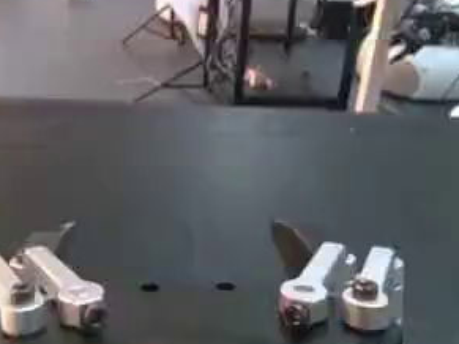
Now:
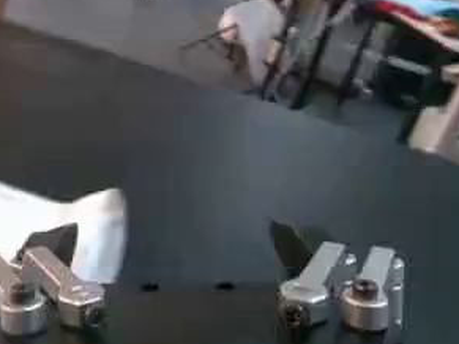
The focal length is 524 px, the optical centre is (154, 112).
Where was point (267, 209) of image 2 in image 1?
[109, 223]
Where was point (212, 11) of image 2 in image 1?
out of view
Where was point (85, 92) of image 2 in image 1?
out of view
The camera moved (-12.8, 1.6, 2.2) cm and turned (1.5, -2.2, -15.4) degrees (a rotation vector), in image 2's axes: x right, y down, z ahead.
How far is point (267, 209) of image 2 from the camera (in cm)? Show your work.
In image 1: (109, 223)
Lens distortion: small
Without the rotation = (109, 223) rotated by (-1.5, 2.2, 15.4) degrees = (99, 224)
Shift in x = 99 - 267 = -168 px
Pixels from centre = 99 - 154 = -55 px
Depth = (focal length * move right - pixels from centre * move ahead) / shift = (524 * (-12.8) - (-55) * 2.2) / (-168) = (-6707.2 - (-121)) / (-168) = -6586.2 / (-168) = 39.2 cm
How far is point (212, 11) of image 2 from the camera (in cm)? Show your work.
In image 1: out of view, so can't triangulate
Depth by eye ~ 520.2 cm
